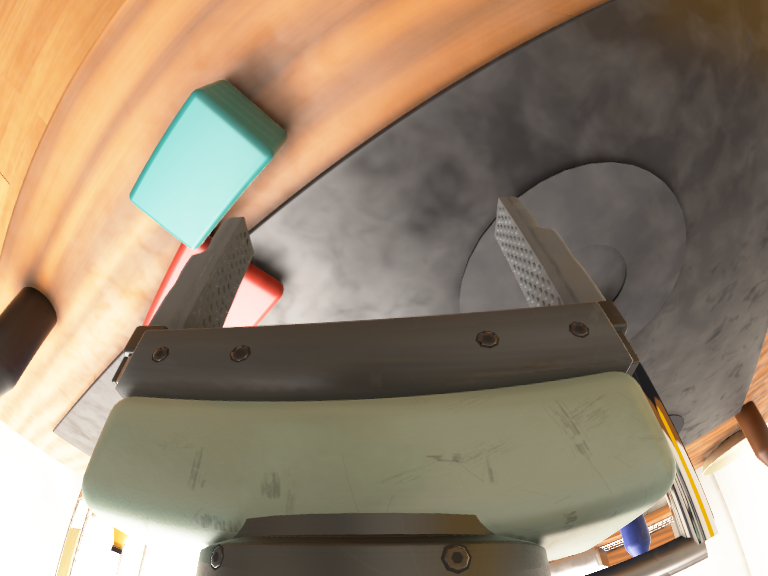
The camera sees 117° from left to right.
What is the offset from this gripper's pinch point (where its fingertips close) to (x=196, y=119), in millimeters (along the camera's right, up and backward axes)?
(-110, 76, -34)

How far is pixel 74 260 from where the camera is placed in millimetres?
313

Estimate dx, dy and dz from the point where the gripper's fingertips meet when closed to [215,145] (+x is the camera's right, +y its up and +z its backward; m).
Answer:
(-0.100, 0.061, -0.046)

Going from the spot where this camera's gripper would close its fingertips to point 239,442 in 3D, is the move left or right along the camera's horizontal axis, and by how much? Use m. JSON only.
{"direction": "left", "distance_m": 0.018}

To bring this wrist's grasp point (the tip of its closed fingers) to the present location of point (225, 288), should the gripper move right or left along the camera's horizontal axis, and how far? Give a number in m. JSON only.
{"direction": "left", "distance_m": 0.054}

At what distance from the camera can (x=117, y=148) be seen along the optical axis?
248mm

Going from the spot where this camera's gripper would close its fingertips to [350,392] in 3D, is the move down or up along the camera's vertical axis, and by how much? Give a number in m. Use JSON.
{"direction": "down", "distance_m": 0.046}

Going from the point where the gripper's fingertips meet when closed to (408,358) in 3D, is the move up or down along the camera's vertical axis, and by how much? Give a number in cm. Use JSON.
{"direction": "down", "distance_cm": 4.1}

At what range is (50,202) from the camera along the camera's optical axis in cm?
26.9

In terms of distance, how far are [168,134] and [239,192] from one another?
63mm

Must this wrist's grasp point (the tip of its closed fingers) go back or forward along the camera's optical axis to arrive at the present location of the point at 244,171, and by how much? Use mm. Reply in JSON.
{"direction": "forward", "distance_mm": 58}

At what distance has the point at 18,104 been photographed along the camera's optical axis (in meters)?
0.87

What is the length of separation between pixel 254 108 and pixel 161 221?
0.10 meters

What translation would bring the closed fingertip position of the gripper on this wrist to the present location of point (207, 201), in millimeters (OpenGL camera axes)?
(-114, 31, -69)

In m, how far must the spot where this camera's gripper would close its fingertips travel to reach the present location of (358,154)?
0.12

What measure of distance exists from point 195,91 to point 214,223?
0.306 ft

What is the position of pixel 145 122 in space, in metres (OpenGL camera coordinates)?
(-0.191, 0.132, -0.238)

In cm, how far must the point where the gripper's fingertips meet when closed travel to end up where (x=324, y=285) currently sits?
17.8

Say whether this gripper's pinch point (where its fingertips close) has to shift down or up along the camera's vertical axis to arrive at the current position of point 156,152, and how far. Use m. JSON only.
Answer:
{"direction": "up", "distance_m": 0.062}

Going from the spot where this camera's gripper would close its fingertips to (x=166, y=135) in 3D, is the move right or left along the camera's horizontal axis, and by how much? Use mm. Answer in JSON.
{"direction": "left", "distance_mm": 134}
